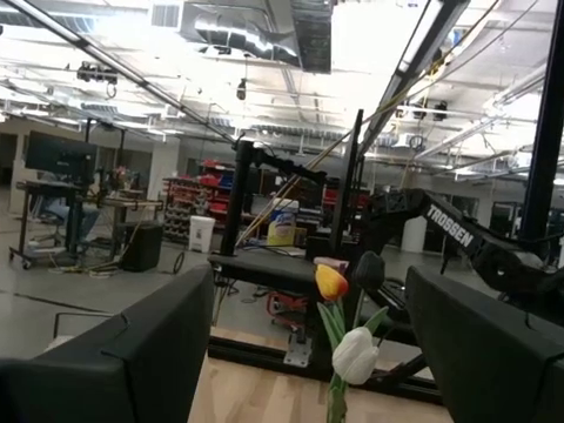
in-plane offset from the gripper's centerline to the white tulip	right: 5 centimeters, down: 16 centimeters
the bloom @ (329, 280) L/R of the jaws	right
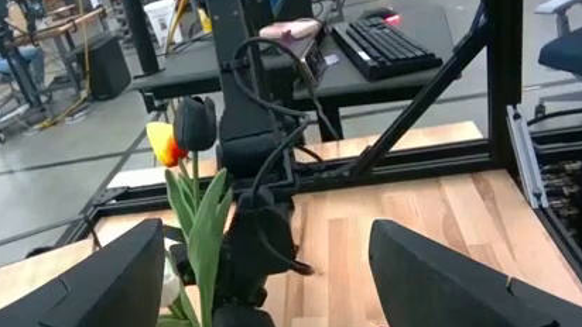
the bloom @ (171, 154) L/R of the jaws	left
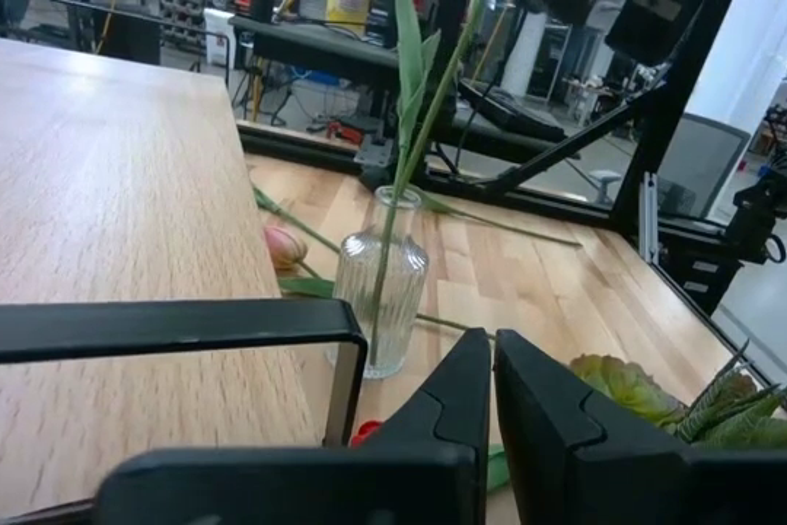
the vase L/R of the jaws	left
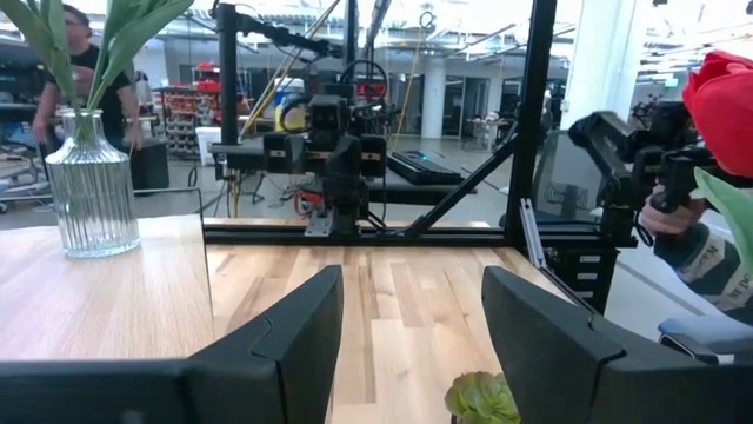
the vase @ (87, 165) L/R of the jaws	left
